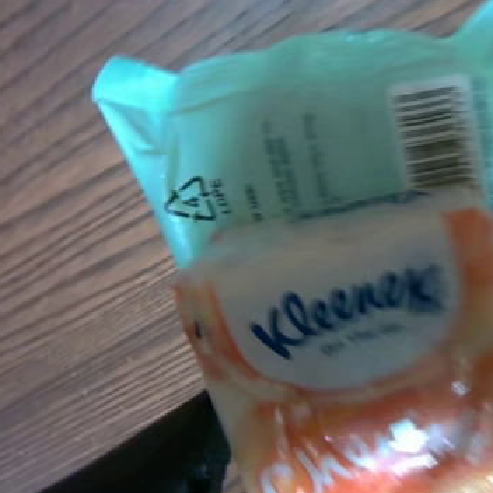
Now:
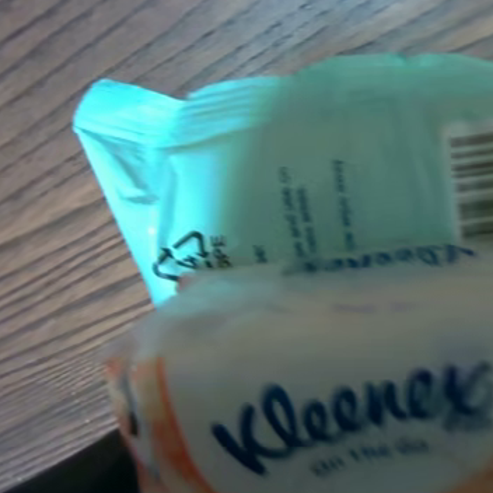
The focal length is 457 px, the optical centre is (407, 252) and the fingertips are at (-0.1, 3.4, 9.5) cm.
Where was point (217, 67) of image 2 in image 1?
[193, 53]
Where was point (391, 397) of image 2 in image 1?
[370, 293]
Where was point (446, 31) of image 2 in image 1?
[398, 15]
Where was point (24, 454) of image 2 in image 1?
[26, 428]
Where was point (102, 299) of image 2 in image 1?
[94, 275]
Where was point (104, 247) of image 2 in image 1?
[93, 225]
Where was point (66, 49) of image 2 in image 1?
[48, 40]
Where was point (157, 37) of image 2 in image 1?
[135, 26]
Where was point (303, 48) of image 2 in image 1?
[270, 34]
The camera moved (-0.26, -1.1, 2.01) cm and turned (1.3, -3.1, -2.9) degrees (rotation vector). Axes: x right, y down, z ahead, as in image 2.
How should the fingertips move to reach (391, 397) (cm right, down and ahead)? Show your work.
In image 1: (370, 293)
Lens distortion: small
With the camera's turn undone = (370, 293) rotated by (-1.3, 3.1, 2.9) degrees = (392, 302)
Disparity in y = 302 - 397 = -95 px
Pixels from centre = 302 - 252 = 50 px
Depth = (focal length * move down - pixels from centre * move ahead) / disparity = (457 * (-1.1) - 50 * 2.01) / (-95) = (-502.7 - 100.5) / (-95) = -603.2 / (-95) = 6.3 cm
Right of the camera = (x - centre x) * depth / focal length = (391 - 407) * 6.3 / 457 = -0.2 cm
Down from the camera = (y - centre y) * depth / focal length = (397 - 252) * 6.3 / 457 = 2.0 cm
Offset = (right, down, depth) - fingertips = (-0.2, 2.0, 6.3) - (-0.1, 3.4, 9.5) = (-0.1, -1.4, -3.2) cm
Would the fingertips close on that exact spot? no
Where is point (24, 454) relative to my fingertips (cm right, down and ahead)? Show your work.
In image 1: (26, 428)
Lens distortion: small
With the camera's turn undone = (26, 428) rotated by (-1.3, 3.1, 2.9) degrees = (55, 414)
Disparity in y = 414 - 454 = -40 px
Pixels from centre = 414 - 252 = 162 px
Depth = (focal length * move down - pixels from centre * move ahead) / disparity = (457 * (-1.1) - 162 * 2.01) / (-40) = (-502.7 - 325.62) / (-40) = -828.32 / (-40) = 20.7 cm
Right of the camera ≈ -17.6 cm
Down from the camera ≈ 9.3 cm
Offset = (right, down, depth) - fingertips = (-17.6, 9.3, 20.7) - (-0.1, 3.4, 9.5) = (-17.5, 5.9, 11.2) cm
Would the fingertips close on that exact spot? no
